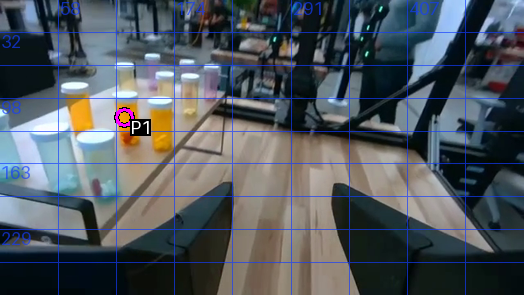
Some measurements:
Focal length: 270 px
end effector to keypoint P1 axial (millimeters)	192
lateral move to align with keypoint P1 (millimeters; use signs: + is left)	+167
